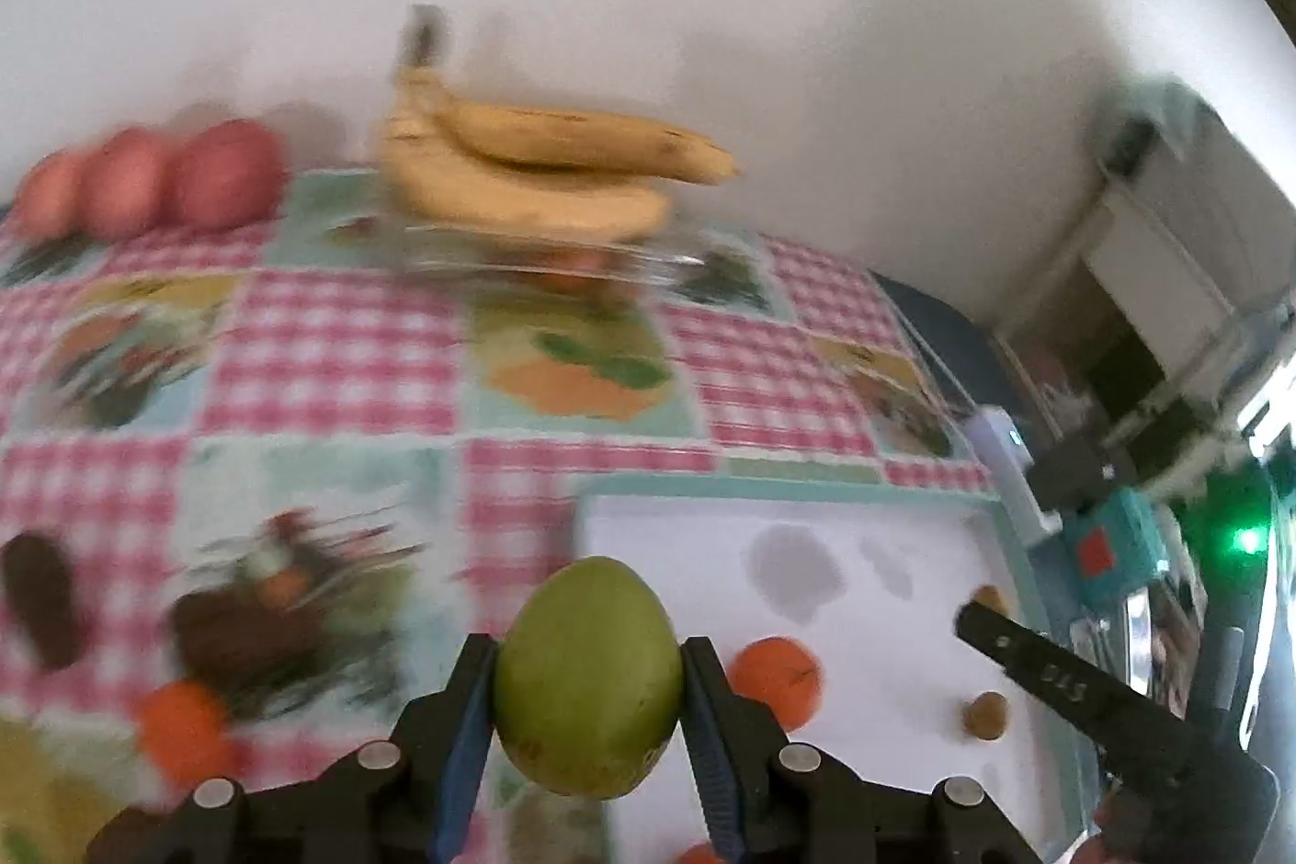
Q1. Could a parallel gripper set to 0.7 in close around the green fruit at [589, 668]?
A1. no

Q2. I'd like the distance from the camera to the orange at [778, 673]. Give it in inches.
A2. approximately 7.4 in

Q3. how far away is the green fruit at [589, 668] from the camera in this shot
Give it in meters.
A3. approximately 0.099 m

